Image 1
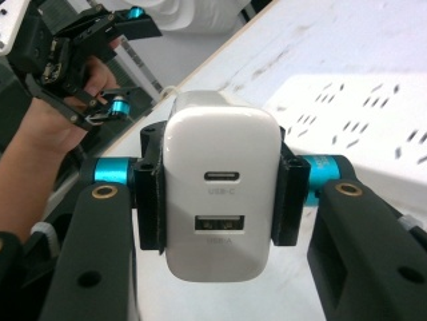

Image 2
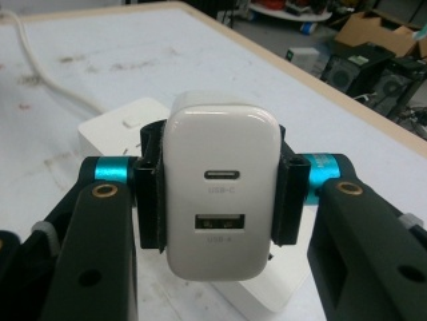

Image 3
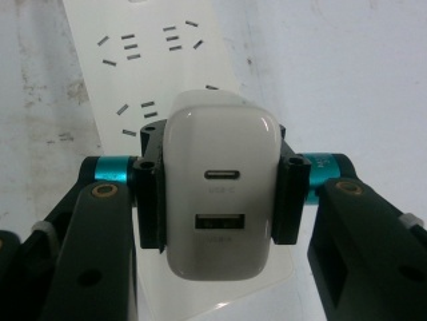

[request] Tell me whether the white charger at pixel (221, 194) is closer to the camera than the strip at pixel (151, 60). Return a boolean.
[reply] true
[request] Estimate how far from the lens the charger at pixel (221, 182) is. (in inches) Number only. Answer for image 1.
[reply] 4
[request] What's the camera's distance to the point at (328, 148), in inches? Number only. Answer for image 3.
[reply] 9
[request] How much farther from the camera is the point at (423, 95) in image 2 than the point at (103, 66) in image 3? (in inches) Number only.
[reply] 72
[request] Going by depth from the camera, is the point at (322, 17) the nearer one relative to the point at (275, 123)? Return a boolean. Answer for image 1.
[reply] false
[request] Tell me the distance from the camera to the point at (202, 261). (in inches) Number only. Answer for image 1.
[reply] 4
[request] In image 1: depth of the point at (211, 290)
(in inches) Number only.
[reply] 9
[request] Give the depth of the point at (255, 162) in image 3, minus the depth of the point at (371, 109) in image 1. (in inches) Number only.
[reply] -5
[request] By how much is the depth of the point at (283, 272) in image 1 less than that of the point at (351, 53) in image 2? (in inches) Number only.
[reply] 49
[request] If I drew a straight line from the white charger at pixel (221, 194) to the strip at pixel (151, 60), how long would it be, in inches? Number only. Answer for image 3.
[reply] 4
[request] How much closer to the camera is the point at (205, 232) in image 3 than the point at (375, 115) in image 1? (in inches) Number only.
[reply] 4
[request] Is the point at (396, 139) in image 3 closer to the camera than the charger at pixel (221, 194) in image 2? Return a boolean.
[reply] false
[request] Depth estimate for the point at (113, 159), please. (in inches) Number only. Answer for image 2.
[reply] 4
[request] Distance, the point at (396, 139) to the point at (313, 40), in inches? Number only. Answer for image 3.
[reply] 4
